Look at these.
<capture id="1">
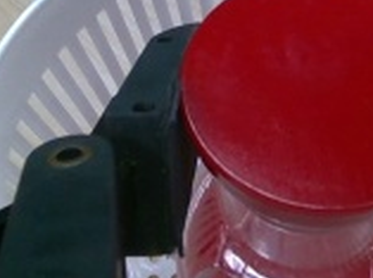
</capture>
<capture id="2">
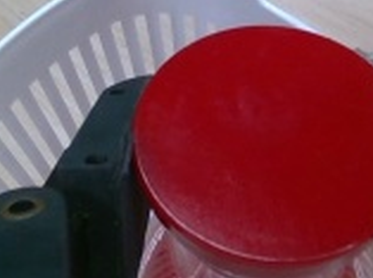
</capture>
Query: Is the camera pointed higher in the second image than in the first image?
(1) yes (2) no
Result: (1) yes
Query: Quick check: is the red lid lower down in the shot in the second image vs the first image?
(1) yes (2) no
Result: (1) yes
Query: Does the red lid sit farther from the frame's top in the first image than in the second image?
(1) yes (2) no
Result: (2) no
